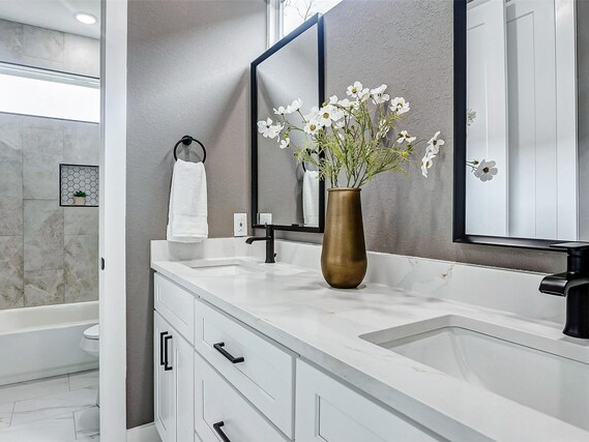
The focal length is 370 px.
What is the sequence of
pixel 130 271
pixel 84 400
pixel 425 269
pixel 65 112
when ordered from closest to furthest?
pixel 425 269
pixel 130 271
pixel 84 400
pixel 65 112

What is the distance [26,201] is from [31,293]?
755mm

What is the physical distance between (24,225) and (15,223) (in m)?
0.06

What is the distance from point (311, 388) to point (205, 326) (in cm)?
54

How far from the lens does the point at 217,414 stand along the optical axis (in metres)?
1.01

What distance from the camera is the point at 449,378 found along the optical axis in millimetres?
518

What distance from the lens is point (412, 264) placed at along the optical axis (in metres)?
1.11

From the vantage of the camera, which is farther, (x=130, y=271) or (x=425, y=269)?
(x=130, y=271)

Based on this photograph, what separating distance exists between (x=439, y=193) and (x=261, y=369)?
0.70m

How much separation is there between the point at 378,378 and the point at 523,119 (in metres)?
0.74

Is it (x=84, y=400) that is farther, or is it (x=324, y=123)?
(x=84, y=400)

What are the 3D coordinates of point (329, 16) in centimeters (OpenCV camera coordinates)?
(14, -84, 153)

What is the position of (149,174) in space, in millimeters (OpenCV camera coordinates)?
(-670, -215, 1702)

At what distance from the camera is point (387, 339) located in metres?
0.74

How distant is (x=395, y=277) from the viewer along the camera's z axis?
3.82 feet

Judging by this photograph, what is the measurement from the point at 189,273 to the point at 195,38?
1.17 m

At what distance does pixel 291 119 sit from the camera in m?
1.74

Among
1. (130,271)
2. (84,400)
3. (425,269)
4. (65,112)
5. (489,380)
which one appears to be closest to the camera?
(489,380)

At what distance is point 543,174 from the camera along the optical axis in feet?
2.85

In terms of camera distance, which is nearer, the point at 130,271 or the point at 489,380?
the point at 489,380

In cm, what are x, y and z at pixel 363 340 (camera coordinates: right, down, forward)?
(13, 22, 68)

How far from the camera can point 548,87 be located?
86 centimetres

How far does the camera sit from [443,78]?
109 cm
